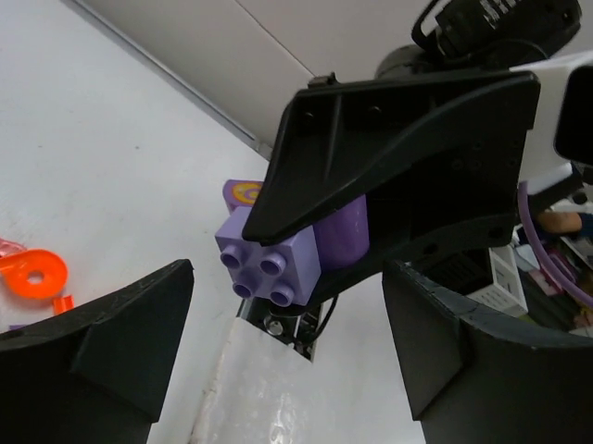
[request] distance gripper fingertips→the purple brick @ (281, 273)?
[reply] Around 23 millimetres.
